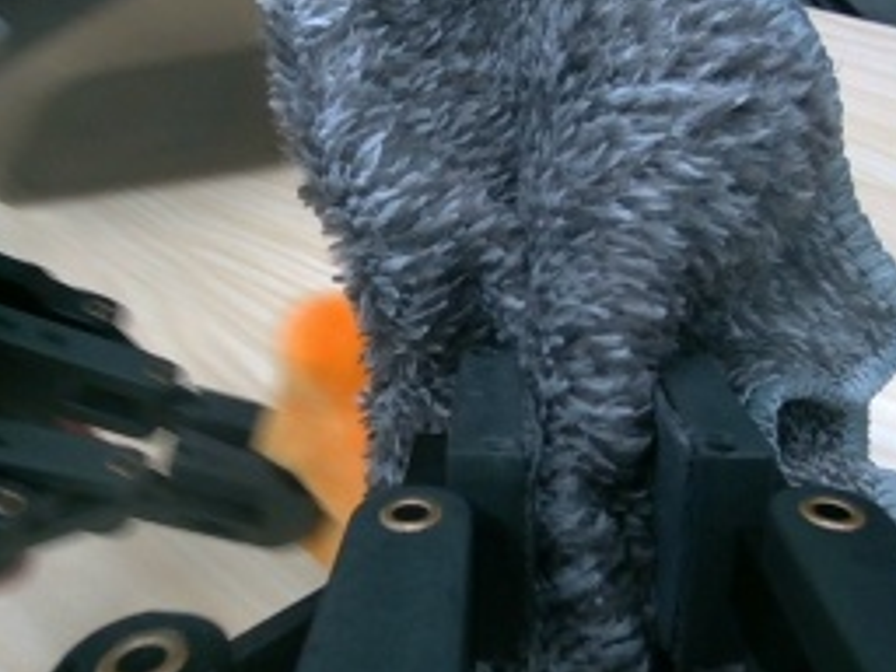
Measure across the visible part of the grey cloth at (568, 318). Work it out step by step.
Real size ≈ 7.0 cm
Edge pixels: (372, 372), (875, 235)
Size in the image = √((875 - 372)² + (372 - 235)²) = 521 px
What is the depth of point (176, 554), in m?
0.265
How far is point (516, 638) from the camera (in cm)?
7.8
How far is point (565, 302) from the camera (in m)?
0.088
